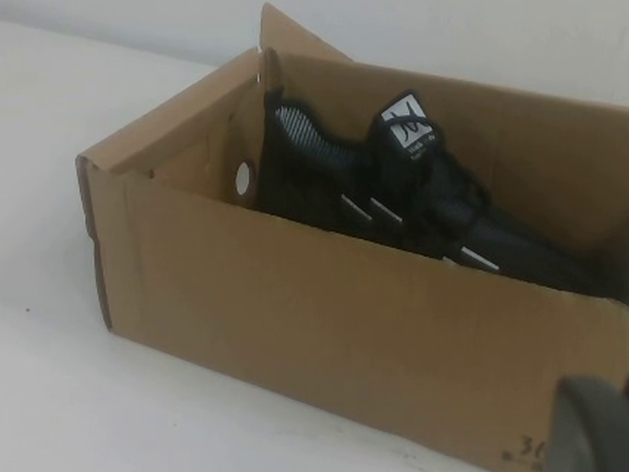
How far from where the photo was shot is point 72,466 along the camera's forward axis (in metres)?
0.476

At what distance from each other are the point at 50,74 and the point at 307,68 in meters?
0.429

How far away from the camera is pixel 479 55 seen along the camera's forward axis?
33.35 inches

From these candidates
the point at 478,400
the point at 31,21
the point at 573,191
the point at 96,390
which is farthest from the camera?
the point at 31,21

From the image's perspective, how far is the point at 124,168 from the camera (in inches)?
21.05

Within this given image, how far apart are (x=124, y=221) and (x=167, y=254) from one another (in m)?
0.032

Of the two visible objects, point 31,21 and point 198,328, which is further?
point 31,21

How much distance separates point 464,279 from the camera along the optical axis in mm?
419

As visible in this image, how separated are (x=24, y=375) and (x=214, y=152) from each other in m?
0.202

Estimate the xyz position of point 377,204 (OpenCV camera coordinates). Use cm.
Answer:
(4.1, -2.1, 58.1)

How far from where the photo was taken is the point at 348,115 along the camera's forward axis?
0.661 m

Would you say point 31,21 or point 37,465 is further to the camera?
point 31,21

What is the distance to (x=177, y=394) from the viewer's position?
20.73 inches

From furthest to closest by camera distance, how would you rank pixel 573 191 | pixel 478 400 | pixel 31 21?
1. pixel 31 21
2. pixel 573 191
3. pixel 478 400

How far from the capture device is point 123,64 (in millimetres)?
1001

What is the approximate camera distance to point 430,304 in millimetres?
436

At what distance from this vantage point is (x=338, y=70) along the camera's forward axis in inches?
25.50

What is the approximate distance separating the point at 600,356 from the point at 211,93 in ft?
1.074

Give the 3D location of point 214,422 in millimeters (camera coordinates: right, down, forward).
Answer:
(-58, 108, 507)

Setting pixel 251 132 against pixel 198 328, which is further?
pixel 251 132

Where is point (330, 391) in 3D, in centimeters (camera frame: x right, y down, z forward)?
(0.9, 8.9, 50.5)

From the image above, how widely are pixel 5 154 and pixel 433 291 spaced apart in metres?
0.518

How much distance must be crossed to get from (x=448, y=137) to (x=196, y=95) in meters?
0.178
